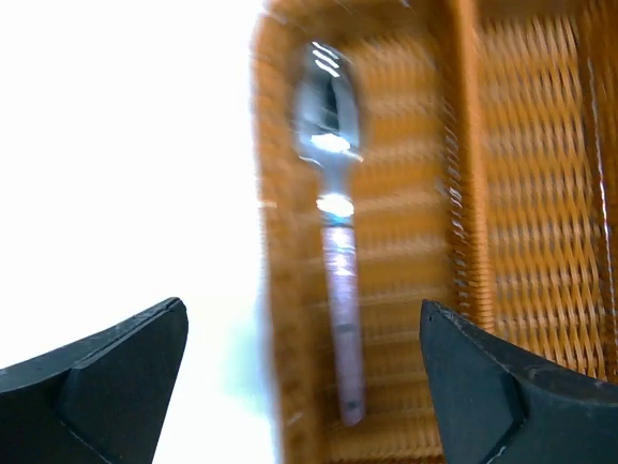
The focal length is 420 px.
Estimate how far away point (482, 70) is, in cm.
24.6
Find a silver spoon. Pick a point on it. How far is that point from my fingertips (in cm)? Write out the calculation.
Where the fingertips would meet: pixel (301, 308), depth: about 14.9 cm
Silver spoon: pixel (326, 117), depth: about 23.6 cm
Forward = object depth - fingertip depth = 23.6 - 14.9 = 8.7 cm
Right of the fingertips: about 1.1 cm
Down from the fingertips: about -9.8 cm
Straight-line distance = sqrt(forward^2 + right^2 + down^2) = sqrt(8.7^2 + 1.1^2 + (-9.8)^2) = 13.2 cm
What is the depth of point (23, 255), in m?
0.29
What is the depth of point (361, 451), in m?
0.25
